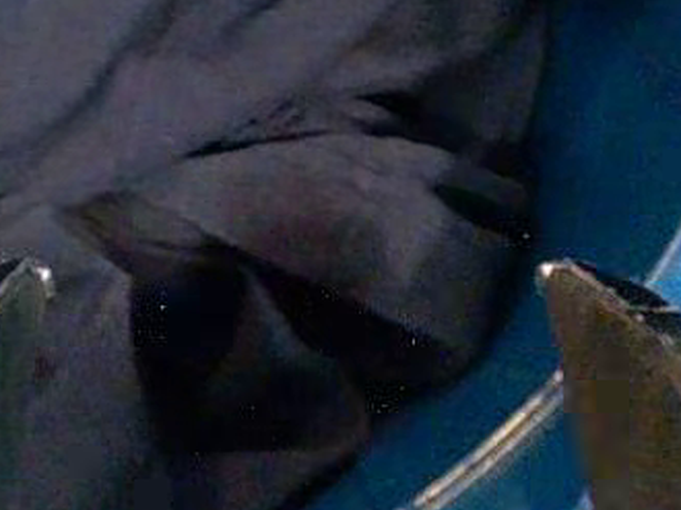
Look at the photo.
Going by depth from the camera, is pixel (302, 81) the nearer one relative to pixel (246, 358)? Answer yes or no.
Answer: no
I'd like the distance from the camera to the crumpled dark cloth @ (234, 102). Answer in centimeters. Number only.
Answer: 16.8
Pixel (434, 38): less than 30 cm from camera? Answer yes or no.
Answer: yes
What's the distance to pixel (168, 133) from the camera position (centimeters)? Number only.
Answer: 16.5
